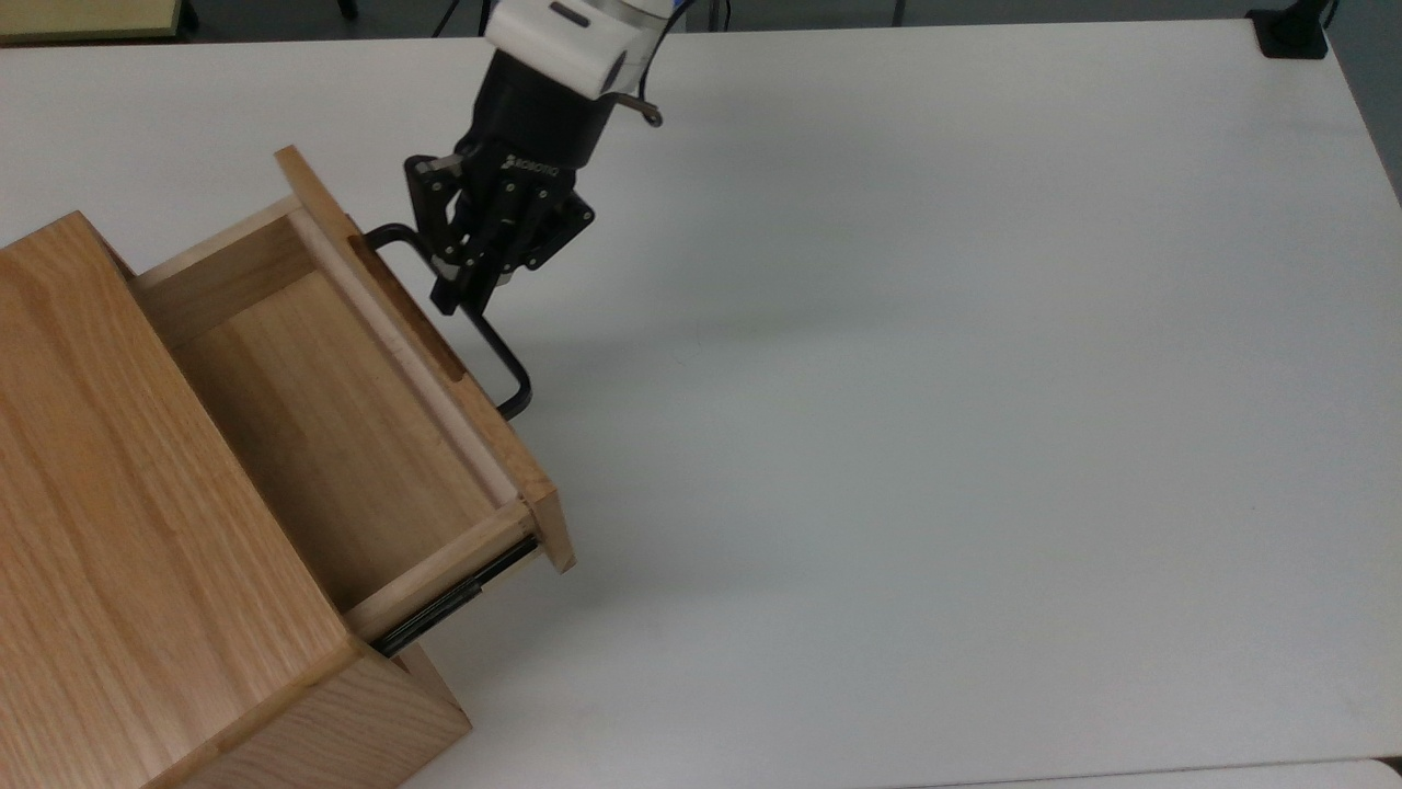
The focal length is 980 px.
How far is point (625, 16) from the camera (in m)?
0.525
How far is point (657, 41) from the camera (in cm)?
55.7
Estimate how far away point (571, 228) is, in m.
0.645
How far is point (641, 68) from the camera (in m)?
0.558
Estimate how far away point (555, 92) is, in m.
0.546
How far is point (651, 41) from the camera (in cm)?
54.8
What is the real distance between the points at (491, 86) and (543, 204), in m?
0.079
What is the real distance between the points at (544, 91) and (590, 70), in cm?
6.3
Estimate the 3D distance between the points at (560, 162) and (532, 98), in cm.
4.1
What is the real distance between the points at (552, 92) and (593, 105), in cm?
2.5
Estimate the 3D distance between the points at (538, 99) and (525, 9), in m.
0.067
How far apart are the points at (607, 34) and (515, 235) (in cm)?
15.6
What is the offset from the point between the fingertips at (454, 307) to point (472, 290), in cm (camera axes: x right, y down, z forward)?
1.3, -1.1, -0.1
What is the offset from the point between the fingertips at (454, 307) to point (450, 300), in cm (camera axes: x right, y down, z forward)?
0.3, -0.2, -2.0
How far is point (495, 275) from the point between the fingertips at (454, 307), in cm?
3.8
